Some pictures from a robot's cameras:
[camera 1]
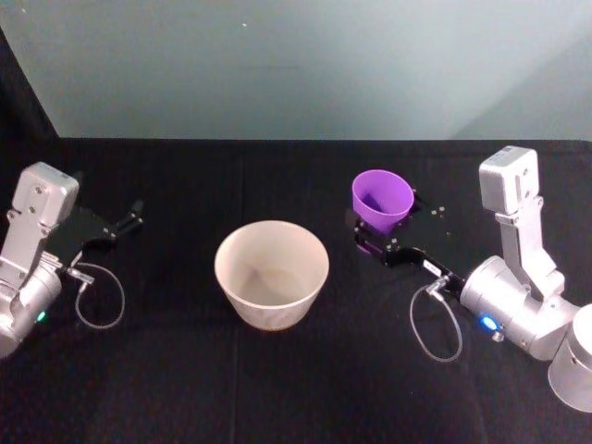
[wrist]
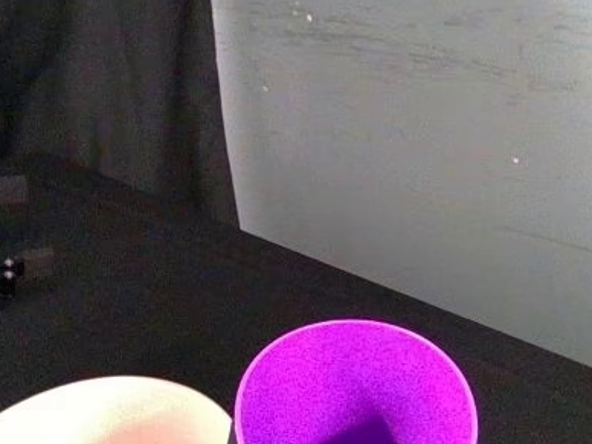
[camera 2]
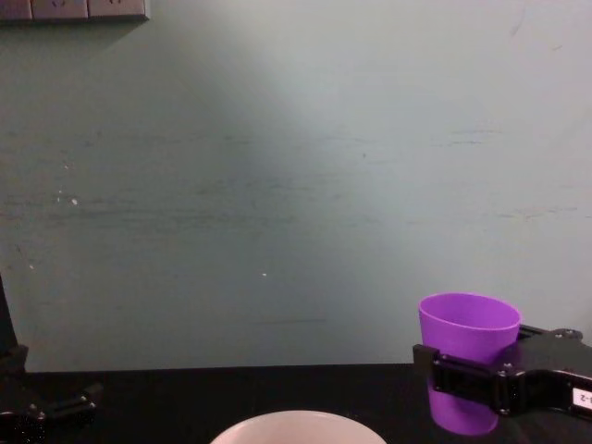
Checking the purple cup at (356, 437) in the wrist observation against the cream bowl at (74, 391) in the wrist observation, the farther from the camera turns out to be the cream bowl.
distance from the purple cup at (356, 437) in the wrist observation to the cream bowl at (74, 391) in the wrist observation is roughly 0.186 metres
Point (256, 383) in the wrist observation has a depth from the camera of 0.150 metres.
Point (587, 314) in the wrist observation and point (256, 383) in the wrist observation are 0.687 metres apart.
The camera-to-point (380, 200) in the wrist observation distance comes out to 0.868 metres.
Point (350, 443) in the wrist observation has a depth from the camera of 0.169 metres.
